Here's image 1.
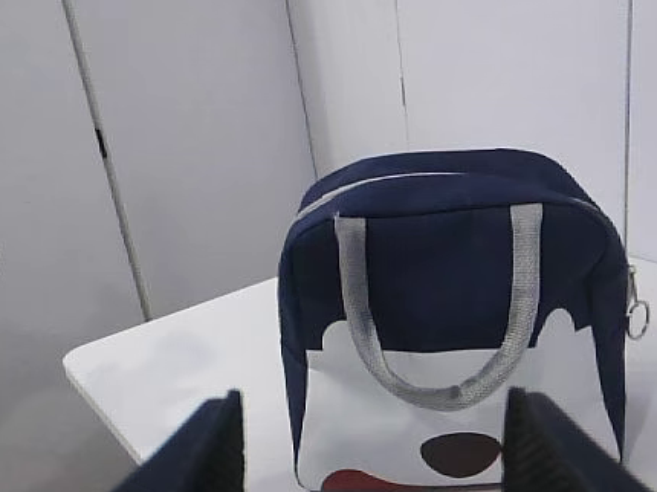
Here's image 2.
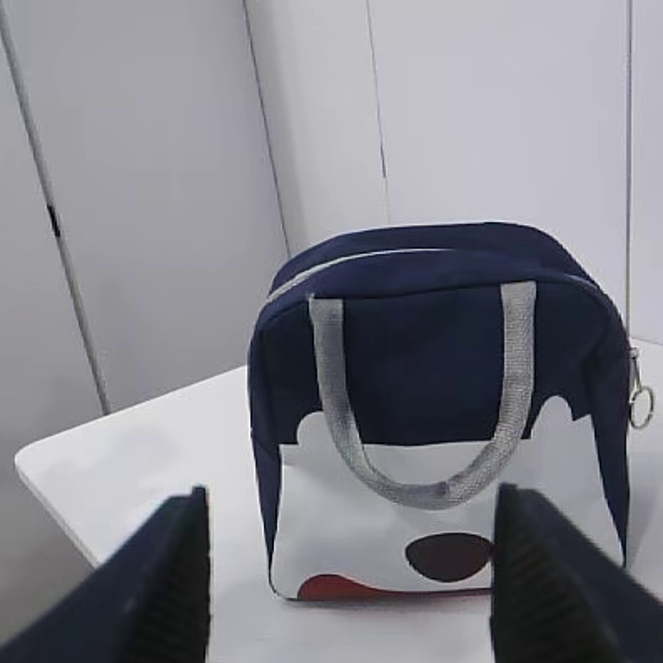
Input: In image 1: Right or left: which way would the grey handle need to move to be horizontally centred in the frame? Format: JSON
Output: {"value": "left"}
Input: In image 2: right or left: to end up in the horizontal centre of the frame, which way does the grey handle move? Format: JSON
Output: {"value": "left"}
